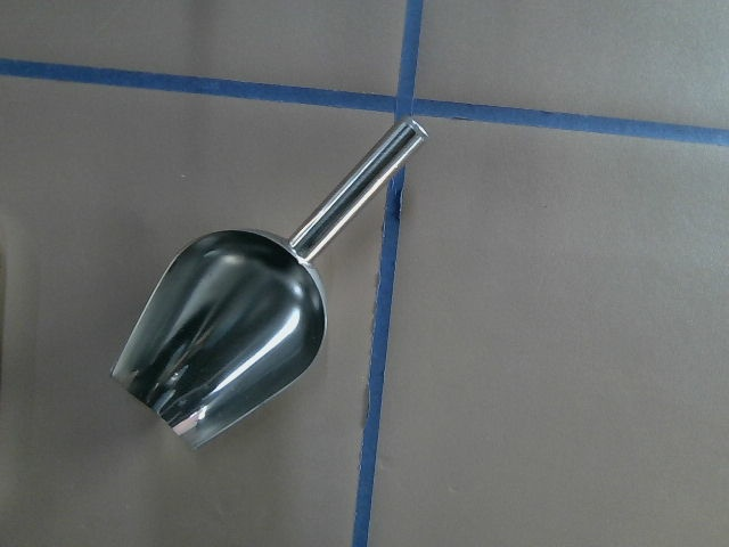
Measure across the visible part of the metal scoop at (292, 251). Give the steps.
True span ≈ 23.3 cm
Opposite edges: (156, 411), (408, 118)
Span in the image = sqrt((408 - 156)^2 + (411 - 118)^2) = 386 px
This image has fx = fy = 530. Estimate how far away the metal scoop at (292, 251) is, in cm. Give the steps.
Depth = focal length * true span / span in the image = 530 * 23.3 / 386 = 32.0 cm
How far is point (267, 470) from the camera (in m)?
0.35
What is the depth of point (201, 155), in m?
0.33
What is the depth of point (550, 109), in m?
0.33
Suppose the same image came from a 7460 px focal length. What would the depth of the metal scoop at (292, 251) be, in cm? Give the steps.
Depth = focal length * true span / span in the image = 7460 * 23.3 / 386 = 450.3 cm
